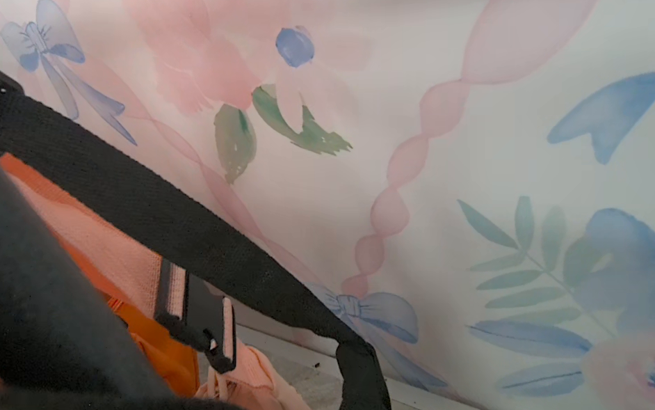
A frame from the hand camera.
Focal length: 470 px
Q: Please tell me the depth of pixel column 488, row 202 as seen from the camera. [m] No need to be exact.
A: 0.32 meters
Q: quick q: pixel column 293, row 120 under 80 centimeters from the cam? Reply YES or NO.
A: YES
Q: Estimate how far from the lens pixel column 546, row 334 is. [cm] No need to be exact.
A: 36 centimeters
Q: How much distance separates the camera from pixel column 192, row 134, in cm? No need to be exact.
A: 43 centimeters
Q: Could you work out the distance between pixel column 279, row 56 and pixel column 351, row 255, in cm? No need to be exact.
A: 18 centimeters
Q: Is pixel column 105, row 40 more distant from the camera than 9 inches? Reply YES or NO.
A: YES
